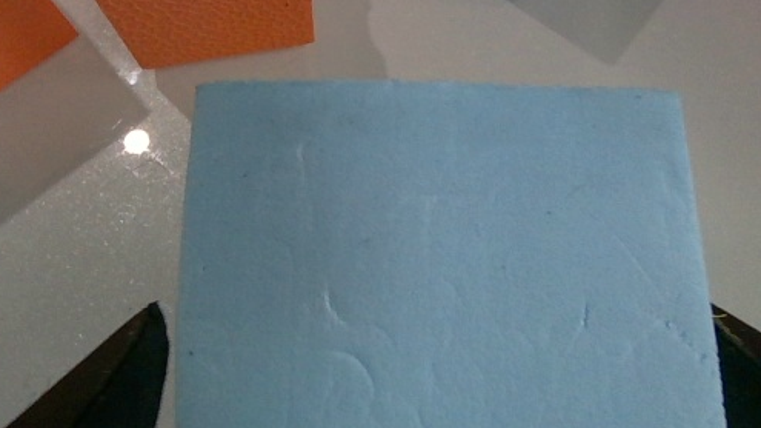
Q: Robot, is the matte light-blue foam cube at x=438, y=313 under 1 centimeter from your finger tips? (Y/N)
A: N
